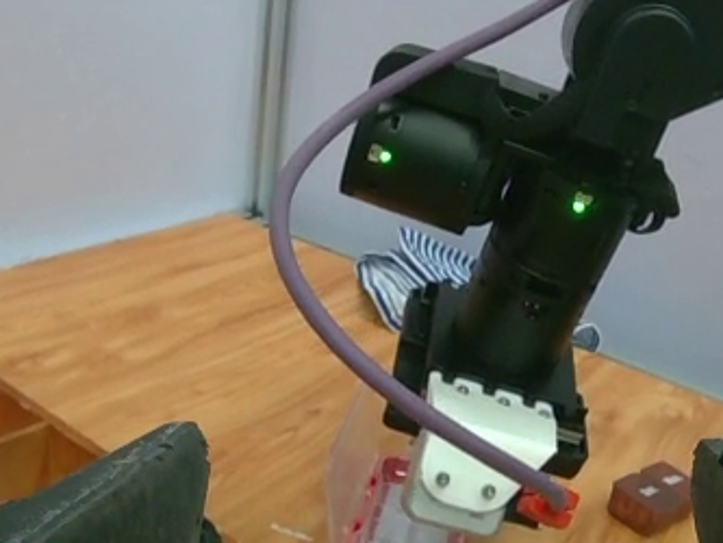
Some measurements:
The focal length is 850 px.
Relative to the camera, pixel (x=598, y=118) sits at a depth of 0.33 m.
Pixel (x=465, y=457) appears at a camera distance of 0.34 m.
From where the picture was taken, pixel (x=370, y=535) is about 0.47 m away.
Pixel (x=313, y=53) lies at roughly 0.98 m from the camera.
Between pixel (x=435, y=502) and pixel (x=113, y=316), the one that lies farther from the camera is pixel (x=113, y=316).
